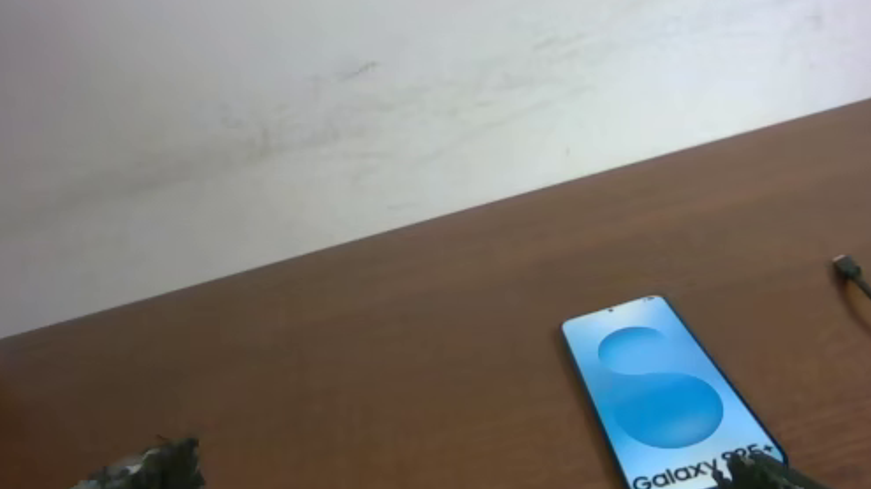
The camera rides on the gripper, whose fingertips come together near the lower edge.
- The phone: nearer than 40 cm to the end effector's fingertips?
- yes
